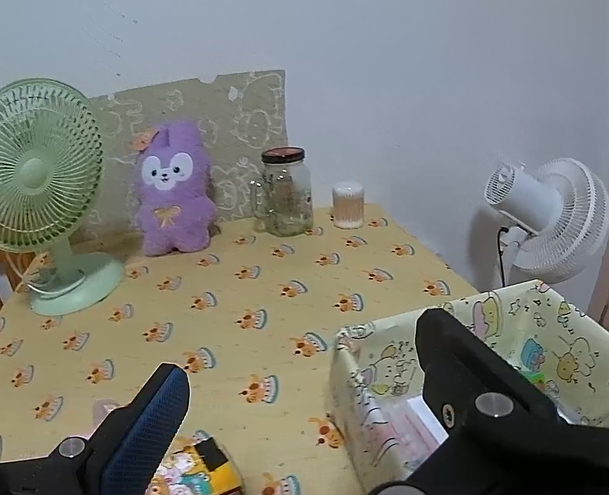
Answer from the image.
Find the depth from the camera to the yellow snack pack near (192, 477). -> 22.6 cm
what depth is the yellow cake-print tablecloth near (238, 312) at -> 45.3 cm
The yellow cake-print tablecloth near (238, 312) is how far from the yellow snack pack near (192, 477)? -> 24.1 cm
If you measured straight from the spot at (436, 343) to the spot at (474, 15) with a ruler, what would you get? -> 84.7 cm
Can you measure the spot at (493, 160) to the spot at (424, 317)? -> 85.8 cm
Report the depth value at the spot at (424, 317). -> 10.0 cm
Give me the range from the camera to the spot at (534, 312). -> 28.8 cm
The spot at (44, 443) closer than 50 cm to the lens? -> yes
